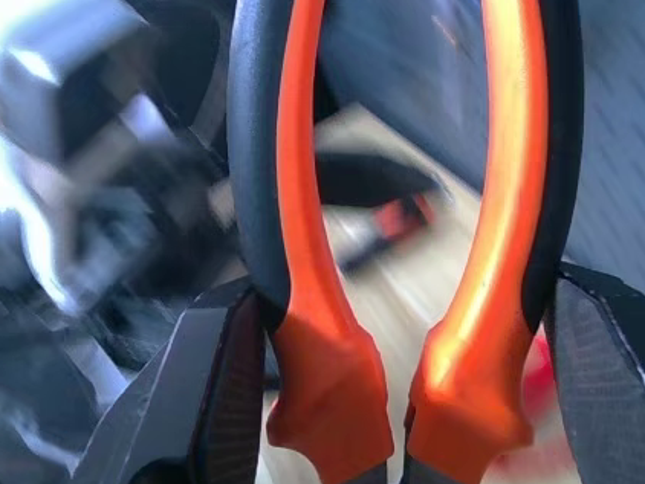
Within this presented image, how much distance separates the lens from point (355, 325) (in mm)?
93

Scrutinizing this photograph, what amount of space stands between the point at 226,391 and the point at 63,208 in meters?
0.133

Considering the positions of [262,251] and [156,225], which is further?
[156,225]

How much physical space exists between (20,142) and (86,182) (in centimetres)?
2.1

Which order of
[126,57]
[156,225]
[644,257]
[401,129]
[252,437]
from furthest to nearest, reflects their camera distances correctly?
1. [401,129]
2. [644,257]
3. [156,225]
4. [126,57]
5. [252,437]

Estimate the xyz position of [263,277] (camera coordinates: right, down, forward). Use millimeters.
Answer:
(-9, 5, 89)

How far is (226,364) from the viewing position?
0.252 ft

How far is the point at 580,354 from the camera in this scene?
82 mm

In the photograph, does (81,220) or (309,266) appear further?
(81,220)

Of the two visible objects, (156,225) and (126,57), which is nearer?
(126,57)

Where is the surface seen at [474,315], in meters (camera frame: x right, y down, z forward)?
(0.022, 0.011, 0.087)

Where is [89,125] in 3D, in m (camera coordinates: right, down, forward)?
(-0.065, -0.033, 0.170)

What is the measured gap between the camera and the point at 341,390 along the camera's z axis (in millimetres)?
91

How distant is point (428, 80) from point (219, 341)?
1.629 feet

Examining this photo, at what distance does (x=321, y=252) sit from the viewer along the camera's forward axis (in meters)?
0.091

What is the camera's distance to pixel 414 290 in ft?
1.412

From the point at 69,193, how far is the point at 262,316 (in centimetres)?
11.6

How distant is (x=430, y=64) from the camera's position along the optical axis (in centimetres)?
51.6

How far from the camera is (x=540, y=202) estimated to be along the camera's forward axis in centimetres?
8.6

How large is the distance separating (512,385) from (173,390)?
0.049m

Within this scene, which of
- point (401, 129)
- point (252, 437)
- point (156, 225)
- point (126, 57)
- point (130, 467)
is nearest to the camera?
point (130, 467)

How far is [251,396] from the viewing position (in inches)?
3.37

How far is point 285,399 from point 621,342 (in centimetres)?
4.8
